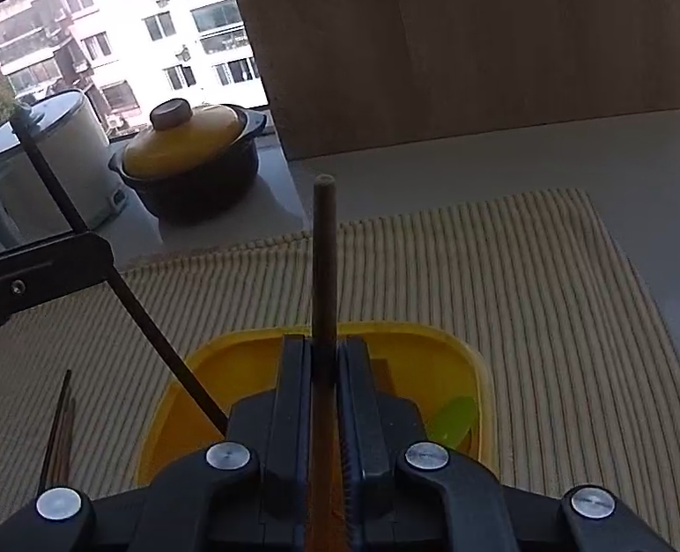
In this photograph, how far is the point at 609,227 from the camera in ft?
1.45

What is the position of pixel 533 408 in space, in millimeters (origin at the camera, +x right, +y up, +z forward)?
(128, -91, 339)

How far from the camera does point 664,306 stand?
365 mm

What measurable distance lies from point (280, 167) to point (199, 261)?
0.584 ft

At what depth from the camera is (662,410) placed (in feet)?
1.00

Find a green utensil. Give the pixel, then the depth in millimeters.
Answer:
(455, 419), 229 millimeters

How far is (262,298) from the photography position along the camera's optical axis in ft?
1.57

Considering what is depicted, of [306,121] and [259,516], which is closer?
[259,516]

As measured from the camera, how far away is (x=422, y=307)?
0.43 metres

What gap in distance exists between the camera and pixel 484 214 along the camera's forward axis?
48.3cm

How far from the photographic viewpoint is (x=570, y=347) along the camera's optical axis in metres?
0.36

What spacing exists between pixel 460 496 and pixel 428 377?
177 mm

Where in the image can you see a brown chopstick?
(323, 265)

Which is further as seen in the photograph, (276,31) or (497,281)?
(276,31)

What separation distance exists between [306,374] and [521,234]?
385mm

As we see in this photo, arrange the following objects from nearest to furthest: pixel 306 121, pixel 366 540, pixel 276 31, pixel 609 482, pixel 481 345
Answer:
pixel 366 540, pixel 609 482, pixel 481 345, pixel 276 31, pixel 306 121

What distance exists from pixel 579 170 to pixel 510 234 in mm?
131

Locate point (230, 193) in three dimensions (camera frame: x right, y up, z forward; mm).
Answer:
(-123, 92, 593)

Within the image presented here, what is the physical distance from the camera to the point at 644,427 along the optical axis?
0.994ft
